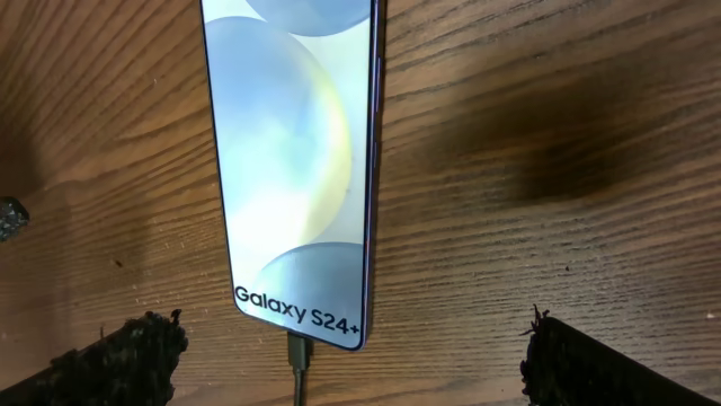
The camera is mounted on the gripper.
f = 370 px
Query: wrist cam says up or down from the gripper axis for the phone?
Result: up
Query: How far forward, along the gripper's axis, is the phone from the tips of the jaws? Give it in inches. Digits only.
Result: 2.7
Query: Do I correct left or right to get aligned with the phone?
Result: left
